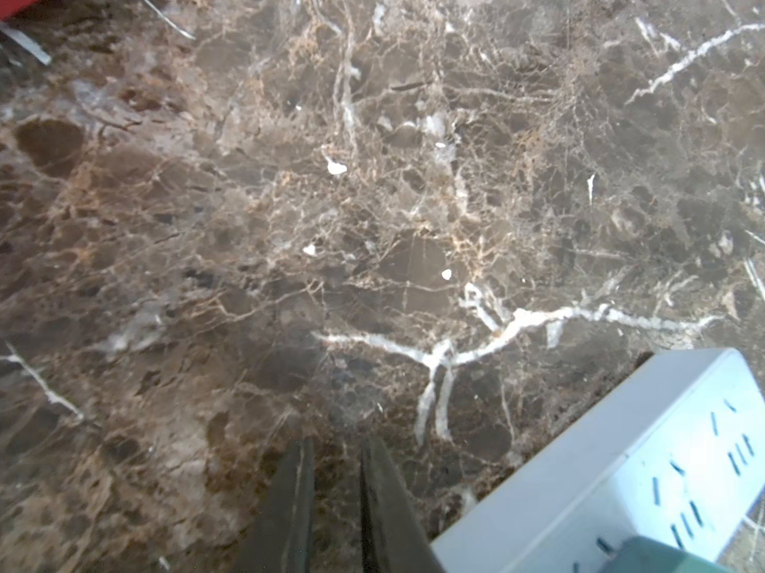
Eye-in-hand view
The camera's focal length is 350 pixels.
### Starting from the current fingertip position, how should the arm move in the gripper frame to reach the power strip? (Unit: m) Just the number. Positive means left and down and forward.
(-0.106, +0.020, +0.010)

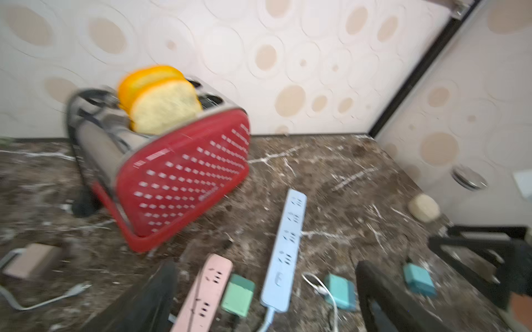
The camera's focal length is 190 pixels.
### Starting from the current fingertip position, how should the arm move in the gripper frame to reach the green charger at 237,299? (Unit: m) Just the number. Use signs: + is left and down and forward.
(+0.040, +0.214, +0.107)

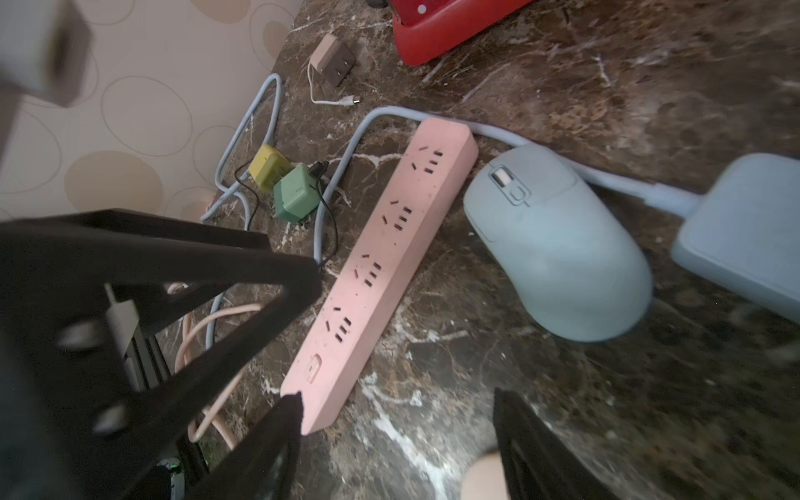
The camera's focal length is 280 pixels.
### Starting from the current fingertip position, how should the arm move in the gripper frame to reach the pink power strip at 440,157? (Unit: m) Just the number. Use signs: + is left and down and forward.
(-0.027, -0.054, +0.134)

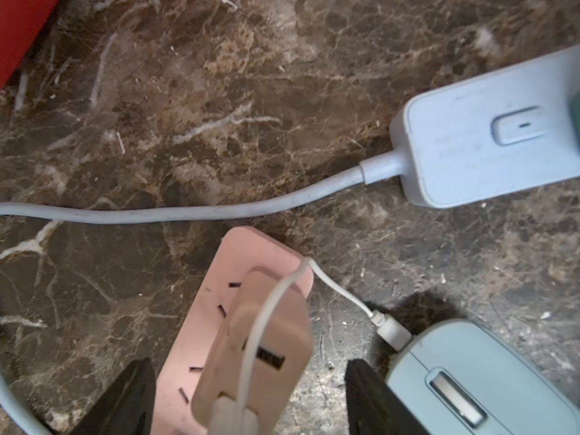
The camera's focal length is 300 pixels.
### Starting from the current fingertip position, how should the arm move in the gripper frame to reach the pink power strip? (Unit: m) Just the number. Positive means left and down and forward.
(-0.001, -0.013, +0.048)

